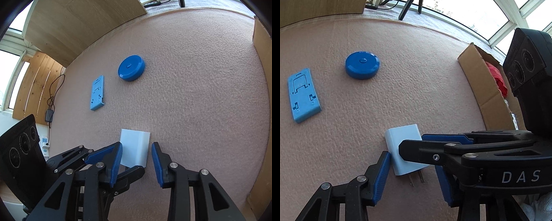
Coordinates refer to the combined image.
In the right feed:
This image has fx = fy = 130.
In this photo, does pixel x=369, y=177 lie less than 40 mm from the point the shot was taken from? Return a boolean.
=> False
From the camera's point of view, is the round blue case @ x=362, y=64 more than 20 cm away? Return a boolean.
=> False
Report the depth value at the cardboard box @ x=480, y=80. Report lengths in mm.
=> 244 mm
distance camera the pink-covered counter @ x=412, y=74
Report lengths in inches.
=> 8.0 in
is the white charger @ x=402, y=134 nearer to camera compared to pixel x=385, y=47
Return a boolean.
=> True
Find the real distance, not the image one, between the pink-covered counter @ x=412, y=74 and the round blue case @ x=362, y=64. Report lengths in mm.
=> 83 mm
